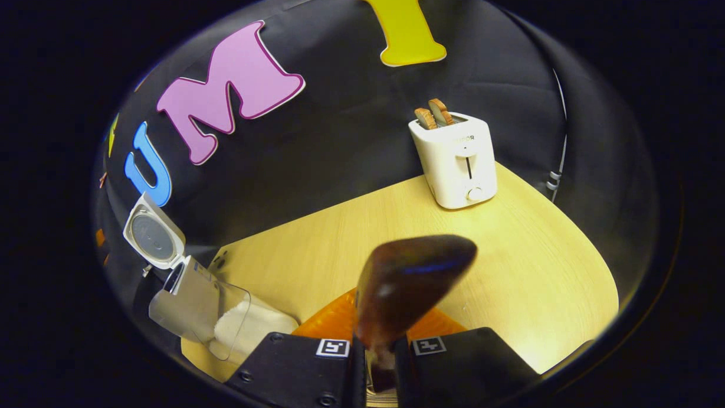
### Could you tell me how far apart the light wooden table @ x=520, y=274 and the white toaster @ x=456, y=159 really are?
Roughly 8 in

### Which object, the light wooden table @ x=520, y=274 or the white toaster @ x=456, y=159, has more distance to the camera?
The white toaster

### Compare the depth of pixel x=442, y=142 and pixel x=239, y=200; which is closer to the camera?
Pixel x=442, y=142

